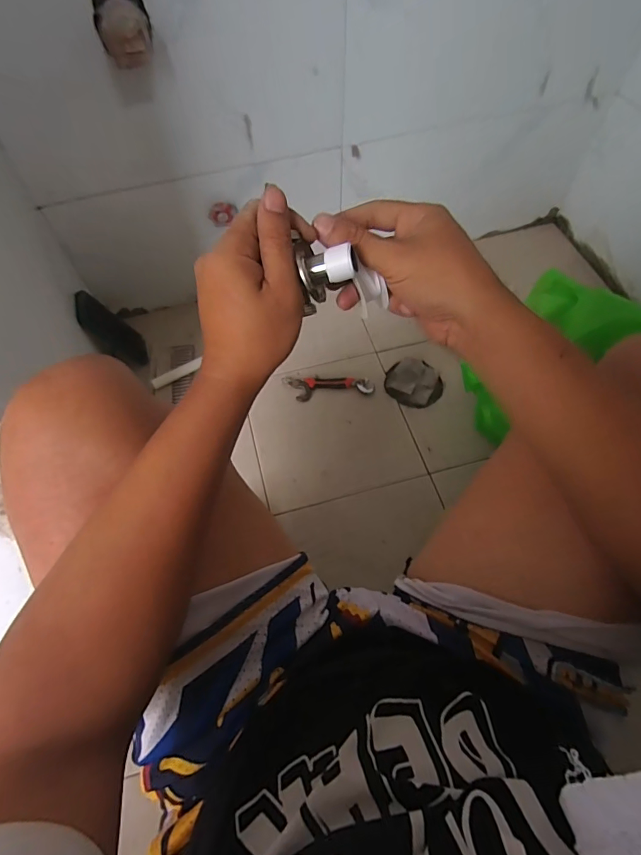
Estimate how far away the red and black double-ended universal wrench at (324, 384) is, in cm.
88.5
